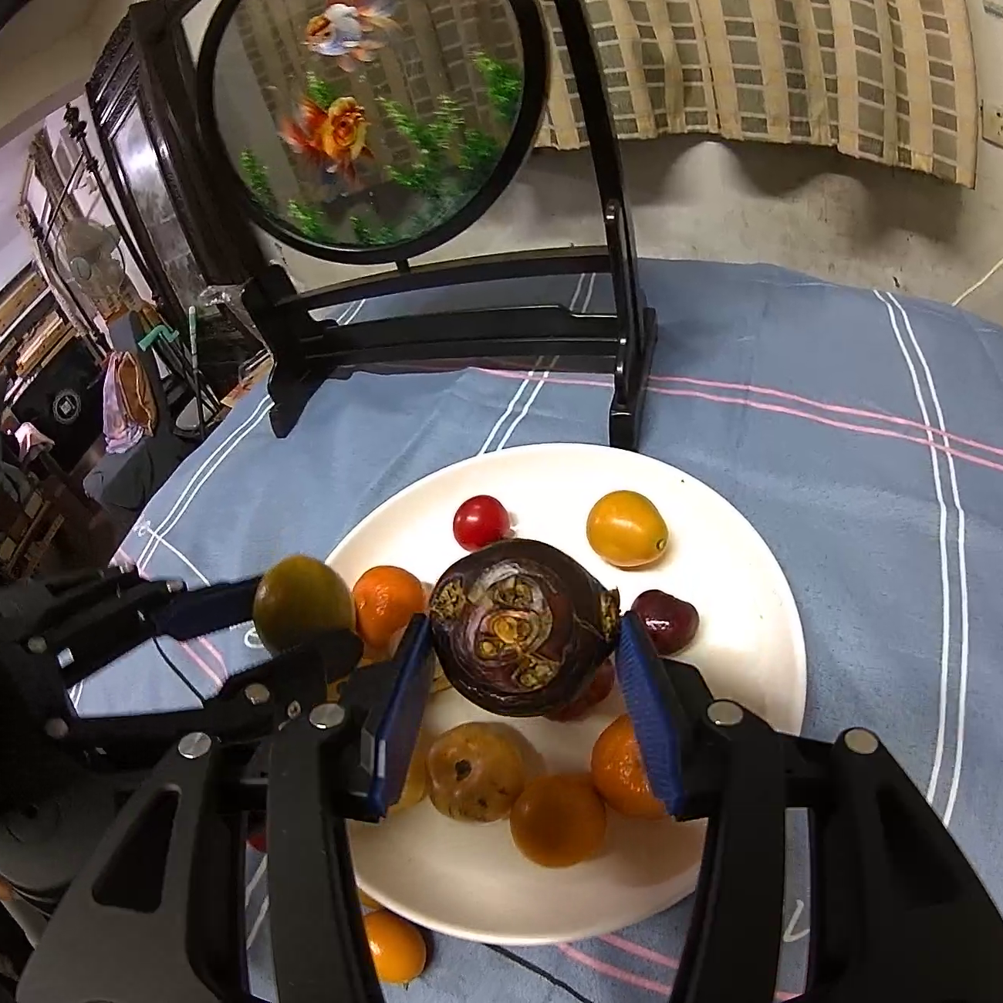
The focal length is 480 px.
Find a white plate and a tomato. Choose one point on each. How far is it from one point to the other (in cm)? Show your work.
White plate: pixel (459, 879), depth ~ 15.6 cm
Tomato: pixel (481, 520), depth ~ 25.5 cm
Offset across the image ~ 15.4 cm
Depth offset = 25.5 - 15.6 = 9.9 cm
Distance = sqrt(offset across the image**2 + depth offset**2) = sqrt(15.4**2 + 9.9**2) = 18.3 cm
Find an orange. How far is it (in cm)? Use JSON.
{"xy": [618, 771], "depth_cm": 15.2}
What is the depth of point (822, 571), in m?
0.208
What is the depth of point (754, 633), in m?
0.190
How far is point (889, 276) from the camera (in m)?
0.639
